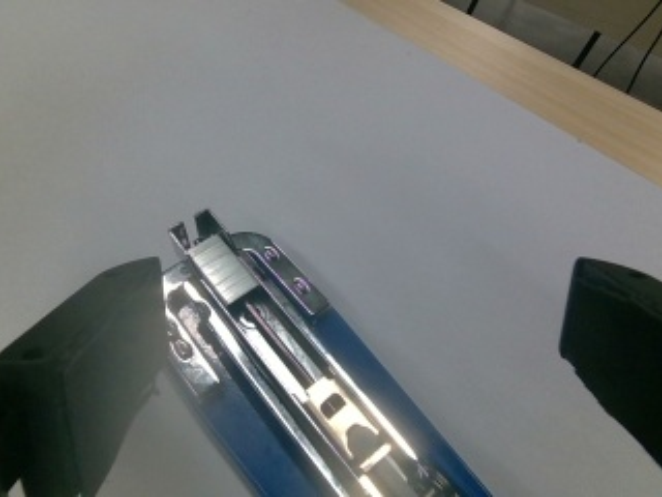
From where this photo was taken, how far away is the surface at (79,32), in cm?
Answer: 27.0 cm
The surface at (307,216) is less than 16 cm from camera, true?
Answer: No
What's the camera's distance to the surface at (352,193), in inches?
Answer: 8.1 in
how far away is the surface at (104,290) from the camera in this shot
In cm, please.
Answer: 7.4 cm
